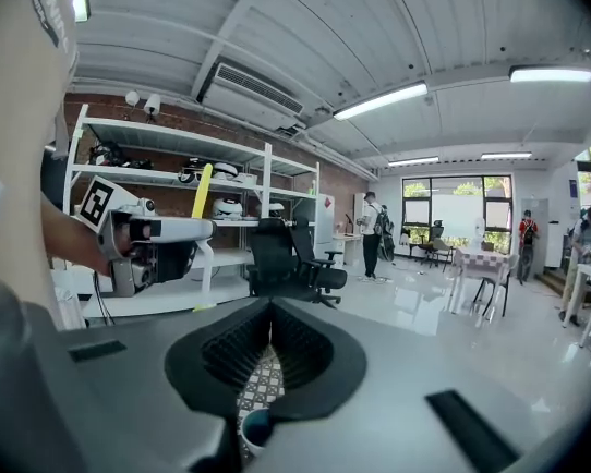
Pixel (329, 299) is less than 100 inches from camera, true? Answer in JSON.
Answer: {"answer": true}
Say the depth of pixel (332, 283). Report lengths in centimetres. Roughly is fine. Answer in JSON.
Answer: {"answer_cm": 174}
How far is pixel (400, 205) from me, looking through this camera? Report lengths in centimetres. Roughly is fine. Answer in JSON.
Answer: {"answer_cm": 510}
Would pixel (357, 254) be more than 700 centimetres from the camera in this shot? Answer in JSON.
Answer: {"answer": false}
